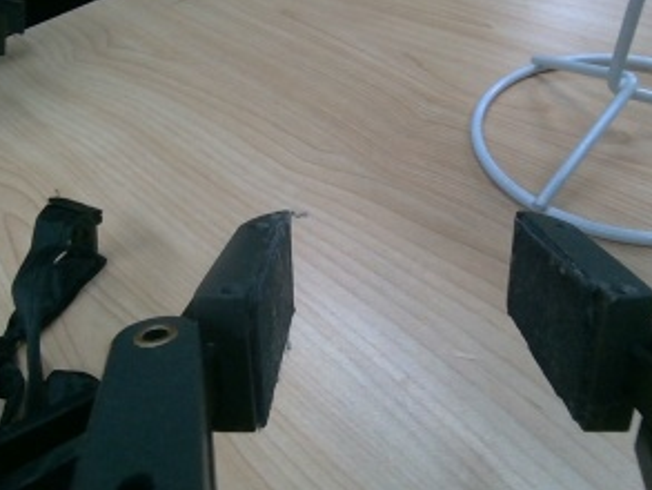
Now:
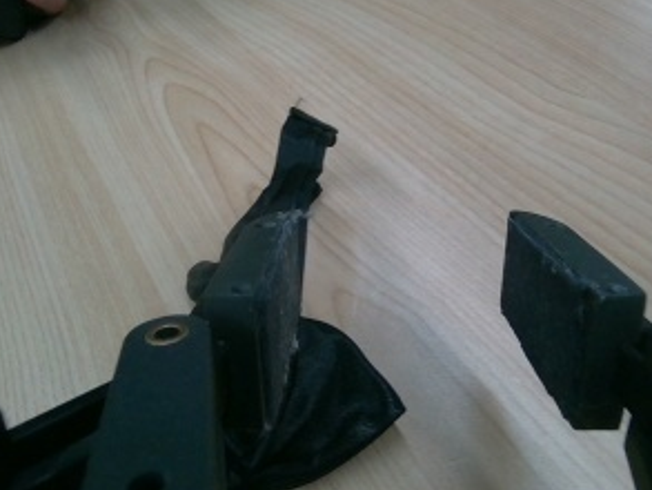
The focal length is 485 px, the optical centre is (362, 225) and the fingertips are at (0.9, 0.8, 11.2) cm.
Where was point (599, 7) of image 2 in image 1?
[358, 77]
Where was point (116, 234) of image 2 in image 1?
out of view
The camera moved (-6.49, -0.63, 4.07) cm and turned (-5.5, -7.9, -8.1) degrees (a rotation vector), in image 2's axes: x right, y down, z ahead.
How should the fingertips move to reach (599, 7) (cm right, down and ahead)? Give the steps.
Same point in image 1: (358, 77)
Lens distortion: small
Corrected for the turn = (358, 77) rotated by (5.5, 7.9, 8.1) degrees = (451, 28)
Shift in x = 451 - 599 = -148 px
Pixels from centre = 451 - 362 = 89 px
Depth = (focal length * move right - pixels from centre * move ahead) / shift = (485 * (-6.49) - 89 * 4.07) / (-148) = (-3147.65 - 362.23) / (-148) = -3509.88 / (-148) = 23.7 cm
Right of the camera ≈ 11.7 cm
Down from the camera ≈ -10.8 cm
From the fingertips = (right, down, depth) - fingertips = (11.7, -10.8, 23.7) - (0.9, 0.8, 11.2) = (10.8, -11.6, 12.5) cm
Is that point where the fingertips would close? no
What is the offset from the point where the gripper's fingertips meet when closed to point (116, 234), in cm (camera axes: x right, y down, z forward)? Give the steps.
Same point in image 1: out of view, so can't triangulate
Depth by eye ≈ 17.9 cm
Right of the camera = (x - centre x) * depth / focal length = (116 - 362) * 17.9 / 485 = -9.1 cm
Down from the camera = (y - centre y) * depth / focal length = (234 - 225) * 17.9 / 485 = 0.3 cm
From the fingertips = (right, down, depth) - fingertips = (-9.1, 0.3, 17.9) - (0.9, 0.8, 11.2) = (-10.0, -0.5, 6.7) cm
Is that point where the fingertips would close? no
